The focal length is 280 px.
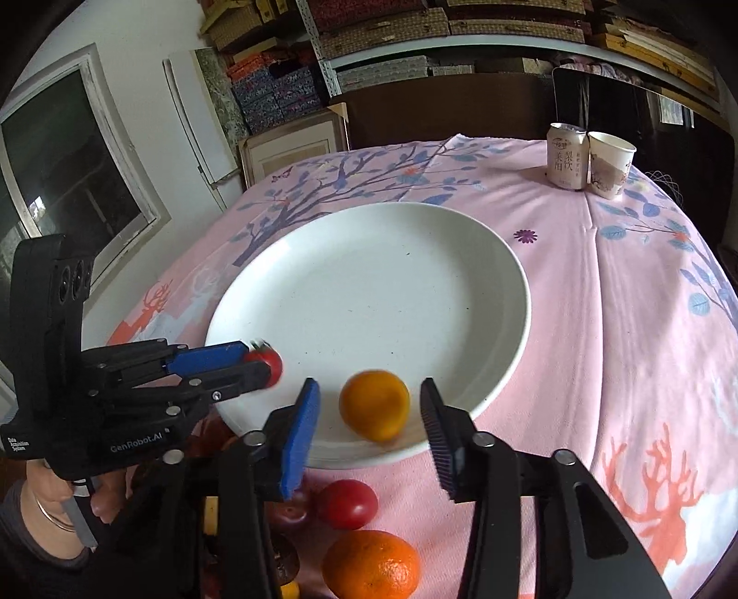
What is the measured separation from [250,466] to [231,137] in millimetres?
1721

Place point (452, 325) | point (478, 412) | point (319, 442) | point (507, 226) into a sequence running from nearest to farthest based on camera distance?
point (478, 412)
point (319, 442)
point (452, 325)
point (507, 226)

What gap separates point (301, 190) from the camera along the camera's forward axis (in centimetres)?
49.1

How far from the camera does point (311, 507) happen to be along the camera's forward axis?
121 millimetres

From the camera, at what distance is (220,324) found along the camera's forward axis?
0.226m

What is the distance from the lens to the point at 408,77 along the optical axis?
856 mm

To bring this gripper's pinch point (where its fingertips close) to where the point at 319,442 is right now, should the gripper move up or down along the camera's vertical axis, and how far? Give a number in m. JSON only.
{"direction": "down", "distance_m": 0.039}

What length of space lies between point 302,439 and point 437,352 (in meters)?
0.124

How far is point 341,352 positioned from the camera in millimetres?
211

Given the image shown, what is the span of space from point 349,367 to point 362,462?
85 mm

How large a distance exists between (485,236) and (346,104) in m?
1.168

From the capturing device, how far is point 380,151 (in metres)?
0.524

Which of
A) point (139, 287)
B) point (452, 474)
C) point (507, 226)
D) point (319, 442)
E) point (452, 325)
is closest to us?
point (452, 474)

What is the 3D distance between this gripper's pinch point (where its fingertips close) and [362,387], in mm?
14

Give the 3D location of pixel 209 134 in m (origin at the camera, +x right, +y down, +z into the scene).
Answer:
(-0.851, -0.950, 1.095)

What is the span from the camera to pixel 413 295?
0.229m

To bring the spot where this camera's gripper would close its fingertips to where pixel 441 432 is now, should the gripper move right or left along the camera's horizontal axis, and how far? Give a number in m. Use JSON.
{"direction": "right", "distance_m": 0.021}

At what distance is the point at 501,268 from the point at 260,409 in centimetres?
20.1

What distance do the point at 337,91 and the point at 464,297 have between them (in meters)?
1.270

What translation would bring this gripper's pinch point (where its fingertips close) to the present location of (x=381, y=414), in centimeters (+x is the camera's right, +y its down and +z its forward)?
(0.4, 1.3, 0.6)

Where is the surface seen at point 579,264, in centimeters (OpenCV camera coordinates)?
(19.3, -4.6, 20.9)

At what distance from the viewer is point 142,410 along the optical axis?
0.295 ft

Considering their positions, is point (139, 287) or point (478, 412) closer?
point (478, 412)

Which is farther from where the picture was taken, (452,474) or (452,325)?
(452,325)

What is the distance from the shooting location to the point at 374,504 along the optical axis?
0.122 meters

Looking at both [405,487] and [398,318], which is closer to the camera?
[405,487]

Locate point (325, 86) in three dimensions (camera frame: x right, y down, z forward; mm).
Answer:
(-211, -1062, 999)
